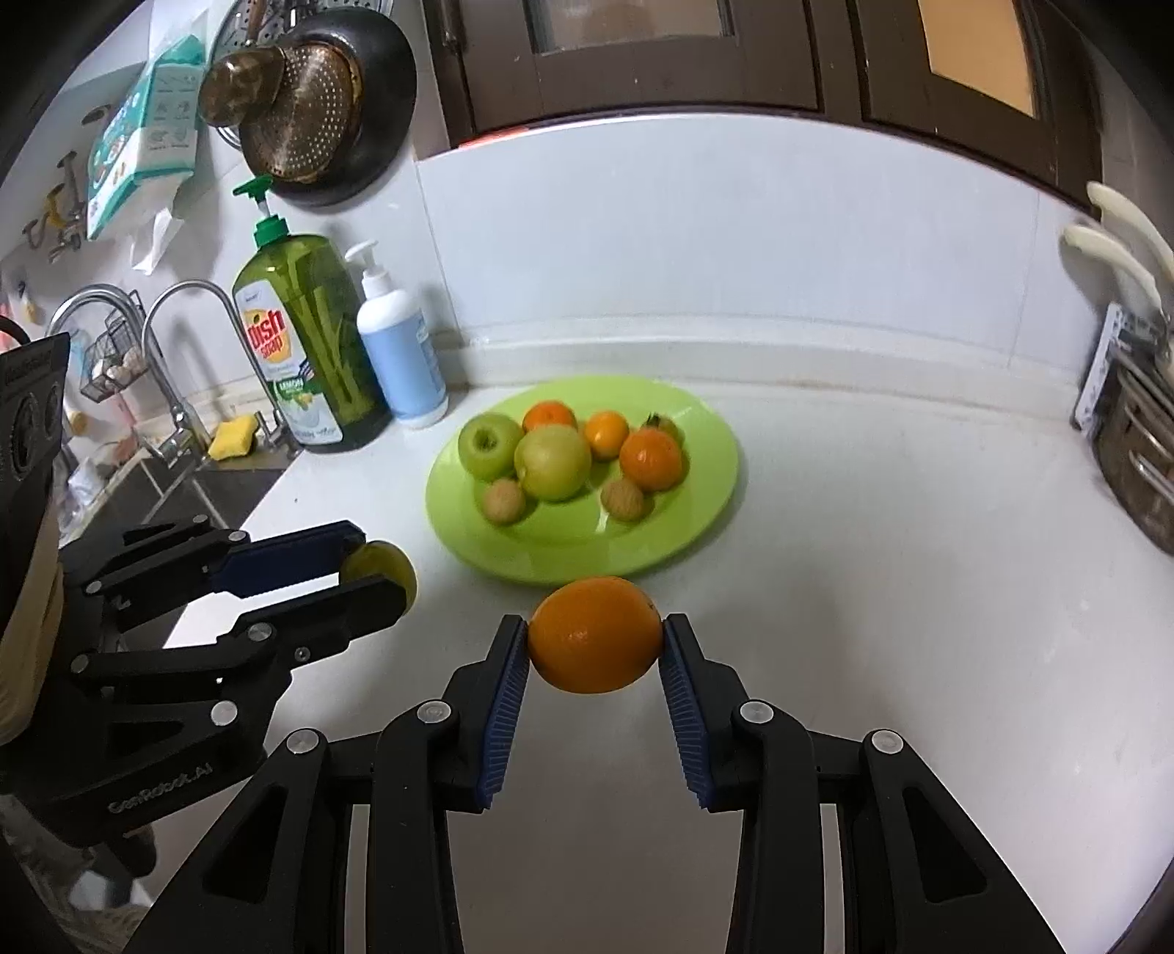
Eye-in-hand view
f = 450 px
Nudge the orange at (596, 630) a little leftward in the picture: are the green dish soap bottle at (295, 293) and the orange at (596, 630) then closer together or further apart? Closer together.
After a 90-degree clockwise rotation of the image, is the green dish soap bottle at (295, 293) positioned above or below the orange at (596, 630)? Above.
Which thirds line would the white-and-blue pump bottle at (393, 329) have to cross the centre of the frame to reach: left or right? Right.
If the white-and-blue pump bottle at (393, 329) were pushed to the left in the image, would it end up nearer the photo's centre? No.
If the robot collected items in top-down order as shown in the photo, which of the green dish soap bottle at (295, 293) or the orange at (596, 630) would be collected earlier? The green dish soap bottle.
